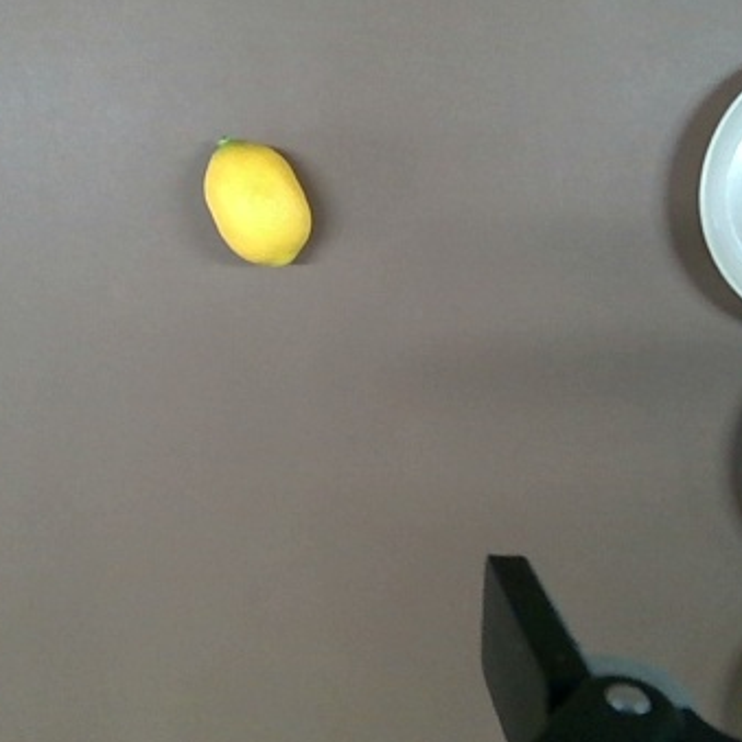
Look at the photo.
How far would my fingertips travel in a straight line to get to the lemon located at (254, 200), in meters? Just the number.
0.391
